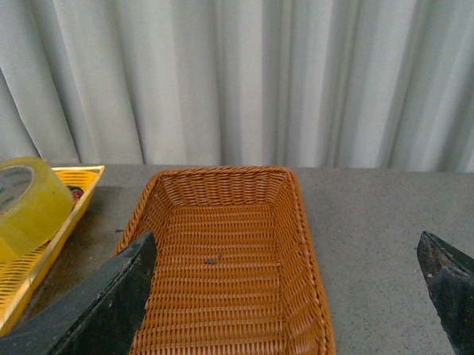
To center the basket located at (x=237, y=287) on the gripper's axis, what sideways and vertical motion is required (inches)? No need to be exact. Move 1in to the left and 10in down.
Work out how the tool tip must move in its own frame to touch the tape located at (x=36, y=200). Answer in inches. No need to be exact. Move the gripper 10in to the left, 5in down and 8in forward.
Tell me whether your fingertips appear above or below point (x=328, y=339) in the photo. In the photo, the fingertips are above point (x=328, y=339).
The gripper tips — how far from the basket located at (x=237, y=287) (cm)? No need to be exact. About 33cm.
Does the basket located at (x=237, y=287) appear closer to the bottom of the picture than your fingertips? Yes.
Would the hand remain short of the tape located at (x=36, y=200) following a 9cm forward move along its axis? yes
